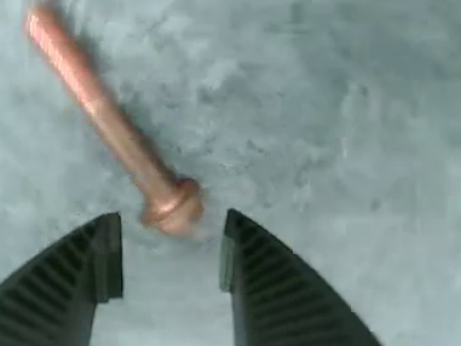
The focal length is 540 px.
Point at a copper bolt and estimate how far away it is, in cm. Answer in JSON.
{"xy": [172, 199], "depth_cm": 16.8}
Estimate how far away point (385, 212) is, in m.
0.17
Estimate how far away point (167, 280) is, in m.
0.19
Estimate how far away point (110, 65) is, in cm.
15.3
